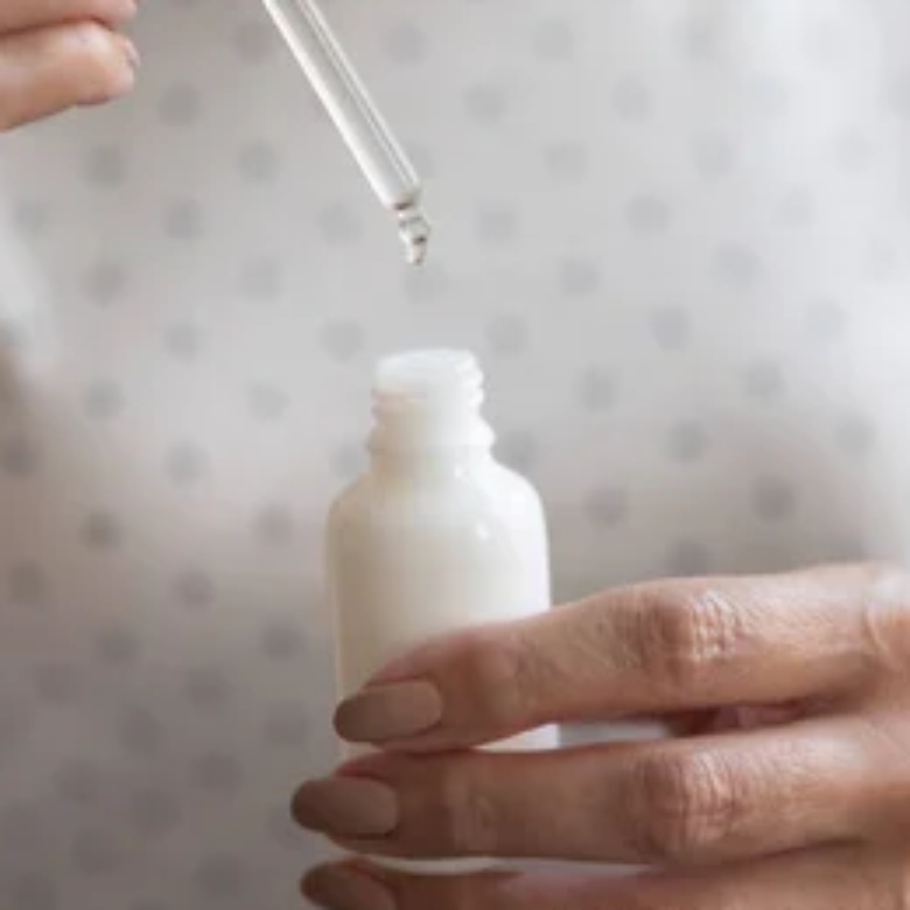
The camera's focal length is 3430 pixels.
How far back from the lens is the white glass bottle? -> Around 52.1 centimeters.
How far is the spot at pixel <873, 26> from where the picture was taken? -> The camera is 73.1 centimeters from the spot at pixel <873, 26>.
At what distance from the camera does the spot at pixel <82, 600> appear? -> Close to 67.4 centimeters.
